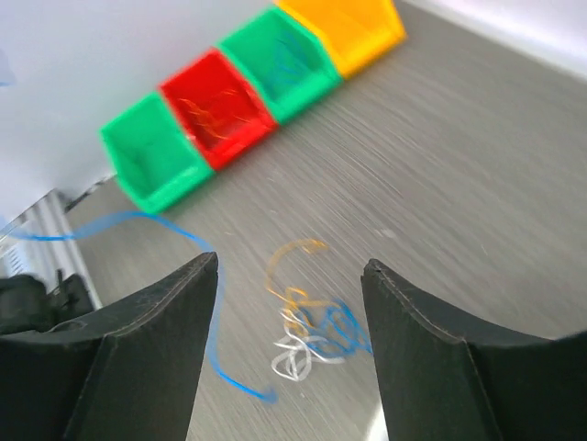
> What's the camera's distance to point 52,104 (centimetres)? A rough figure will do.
around 59 cm
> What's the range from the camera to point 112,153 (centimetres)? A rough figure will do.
around 55 cm
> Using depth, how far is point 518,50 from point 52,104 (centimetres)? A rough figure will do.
around 73 cm
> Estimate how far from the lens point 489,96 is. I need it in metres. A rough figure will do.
around 0.49 m
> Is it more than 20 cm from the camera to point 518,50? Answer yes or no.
yes
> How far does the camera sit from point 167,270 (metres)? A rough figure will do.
around 0.53 m
